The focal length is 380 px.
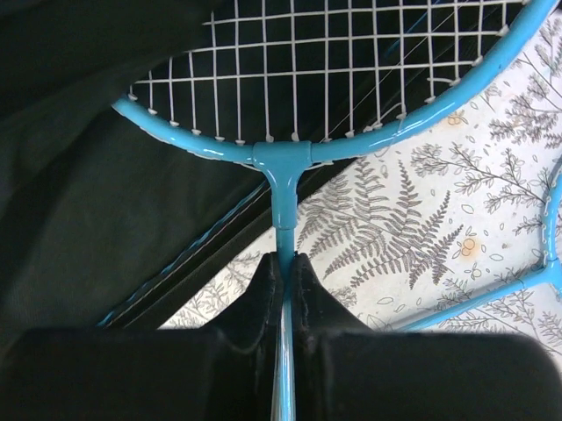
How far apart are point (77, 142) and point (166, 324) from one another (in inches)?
5.68

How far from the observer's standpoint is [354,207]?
276mm

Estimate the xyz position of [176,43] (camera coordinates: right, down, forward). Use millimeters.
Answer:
(-29, -46, 105)

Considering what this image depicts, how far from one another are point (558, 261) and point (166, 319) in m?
0.294

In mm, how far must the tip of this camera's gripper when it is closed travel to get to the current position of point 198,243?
142

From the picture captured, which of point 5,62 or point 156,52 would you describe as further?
point 156,52

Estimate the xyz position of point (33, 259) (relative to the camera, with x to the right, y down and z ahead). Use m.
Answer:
(-0.175, 0.035, 0.271)

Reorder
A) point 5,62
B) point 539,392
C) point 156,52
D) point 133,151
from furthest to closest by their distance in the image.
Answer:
1. point 133,151
2. point 156,52
3. point 5,62
4. point 539,392

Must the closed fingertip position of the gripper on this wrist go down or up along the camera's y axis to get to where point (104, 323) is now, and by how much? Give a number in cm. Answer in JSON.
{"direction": "down", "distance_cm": 6.4}

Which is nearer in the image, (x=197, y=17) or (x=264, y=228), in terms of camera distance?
(x=197, y=17)

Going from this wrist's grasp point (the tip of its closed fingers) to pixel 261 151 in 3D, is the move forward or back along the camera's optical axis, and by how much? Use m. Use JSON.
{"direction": "back", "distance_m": 0.019}

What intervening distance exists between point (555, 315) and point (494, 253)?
7.4cm

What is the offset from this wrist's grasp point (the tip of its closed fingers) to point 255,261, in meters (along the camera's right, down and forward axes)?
(-0.021, 0.018, 0.133)

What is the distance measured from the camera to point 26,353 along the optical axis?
0.110 ft

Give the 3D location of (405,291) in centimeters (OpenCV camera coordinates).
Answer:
(9.5, 6.2, 28.6)

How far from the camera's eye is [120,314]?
0.282 m

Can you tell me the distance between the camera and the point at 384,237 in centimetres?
27.9

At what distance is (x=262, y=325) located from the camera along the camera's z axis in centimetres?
8.0

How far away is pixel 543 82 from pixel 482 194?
88 mm

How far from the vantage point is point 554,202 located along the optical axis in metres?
0.267

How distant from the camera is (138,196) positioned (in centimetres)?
26.5

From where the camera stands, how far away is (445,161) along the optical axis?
0.271 metres

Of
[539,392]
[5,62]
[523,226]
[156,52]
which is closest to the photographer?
[539,392]

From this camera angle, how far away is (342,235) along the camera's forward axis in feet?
0.916

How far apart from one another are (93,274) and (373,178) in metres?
0.213

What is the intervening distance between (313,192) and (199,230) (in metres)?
0.086

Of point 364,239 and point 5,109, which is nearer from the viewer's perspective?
point 5,109
